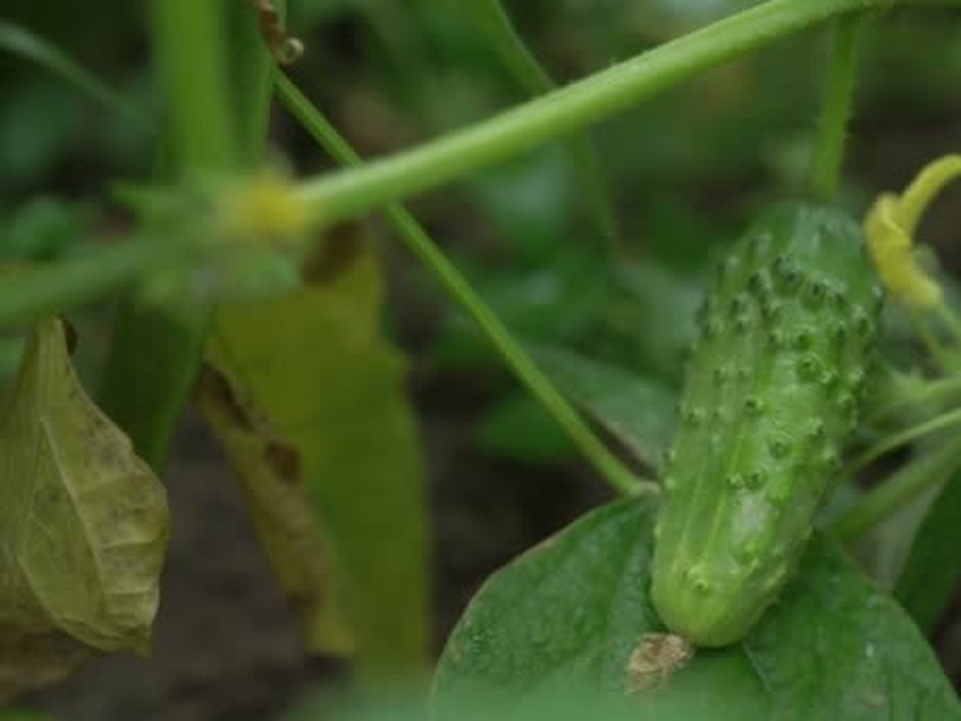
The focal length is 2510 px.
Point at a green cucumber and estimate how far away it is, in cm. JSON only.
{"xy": [761, 418], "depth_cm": 41.8}
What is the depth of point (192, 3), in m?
0.329
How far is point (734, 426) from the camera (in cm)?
42.0
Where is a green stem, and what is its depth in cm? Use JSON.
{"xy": [471, 302], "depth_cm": 43.4}
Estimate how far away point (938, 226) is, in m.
0.690
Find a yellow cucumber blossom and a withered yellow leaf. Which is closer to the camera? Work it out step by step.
Yellow cucumber blossom: pixel (900, 232), depth ≈ 44.2 cm
Withered yellow leaf: pixel (340, 439), depth ≈ 52.9 cm
Depths: 44.2 < 52.9
Answer: yellow cucumber blossom
